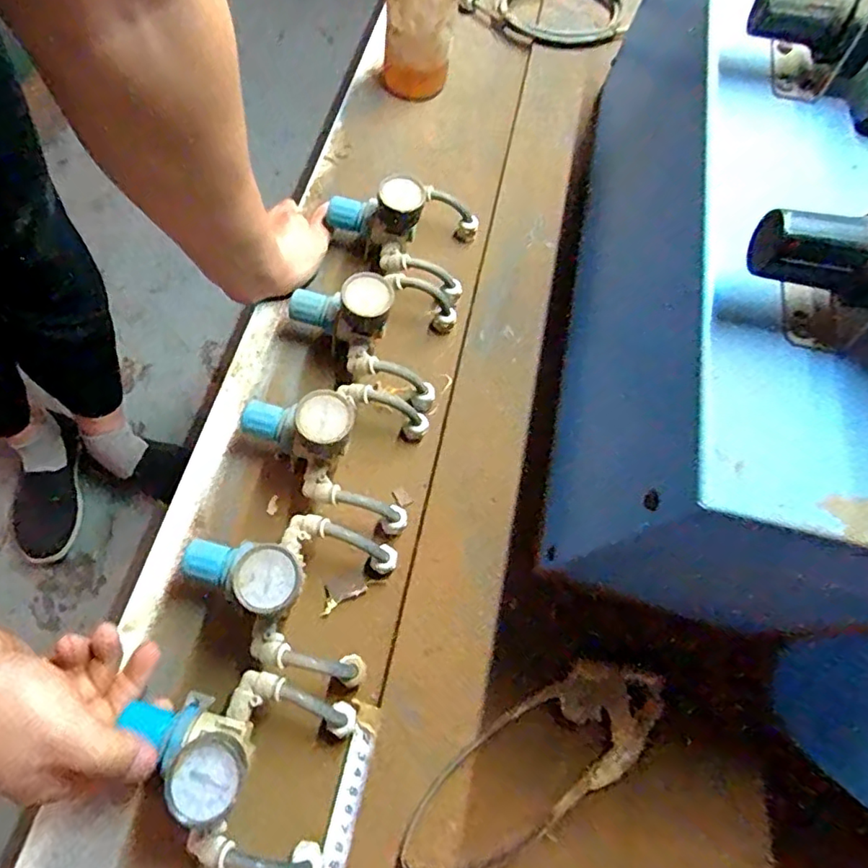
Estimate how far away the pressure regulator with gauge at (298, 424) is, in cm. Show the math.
Opposite edges: (239, 426), (354, 426)
True span ≈ 8.7 cm
Span in pixels = 354 − 239 = 115 px
Focal length ≈ 570 px
Distance from the camera = focal length × true span ÷ span in pixels = 570 × 8.7 ÷ 115 = 43.1 cm
